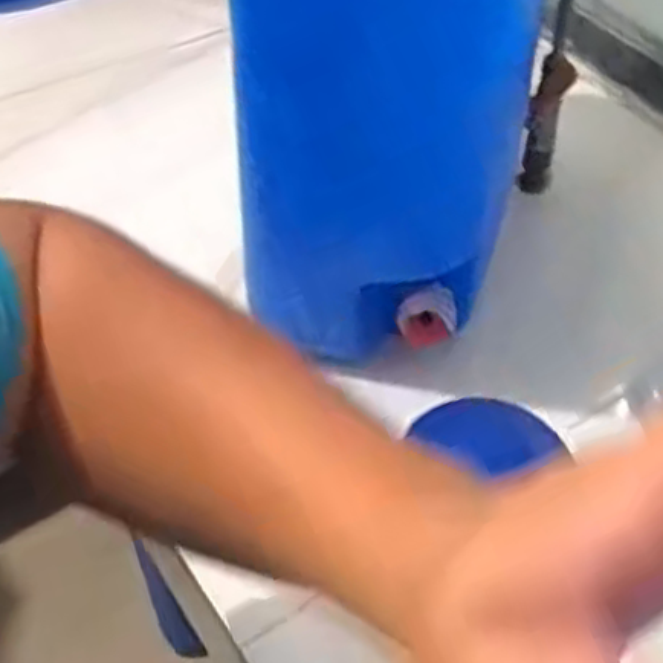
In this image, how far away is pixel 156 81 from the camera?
1015 mm

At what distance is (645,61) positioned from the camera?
3.034ft

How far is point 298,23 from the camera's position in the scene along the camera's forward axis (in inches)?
21.95

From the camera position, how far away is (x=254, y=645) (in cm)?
60.1

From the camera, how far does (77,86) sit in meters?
0.98

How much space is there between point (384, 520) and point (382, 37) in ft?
1.22

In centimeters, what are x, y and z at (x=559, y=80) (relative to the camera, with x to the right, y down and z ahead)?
(18.6, -20.4, 76.0)

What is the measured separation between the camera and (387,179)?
2.068 ft

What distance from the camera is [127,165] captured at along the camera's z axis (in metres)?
1.05

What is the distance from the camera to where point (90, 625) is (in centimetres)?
152.0

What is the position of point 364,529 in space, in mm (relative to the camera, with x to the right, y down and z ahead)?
(10, 53, 277)

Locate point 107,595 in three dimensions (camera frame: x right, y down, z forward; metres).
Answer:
(-0.328, 0.380, 1.535)

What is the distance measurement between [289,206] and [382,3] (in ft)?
0.51

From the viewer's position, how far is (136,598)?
153.2cm
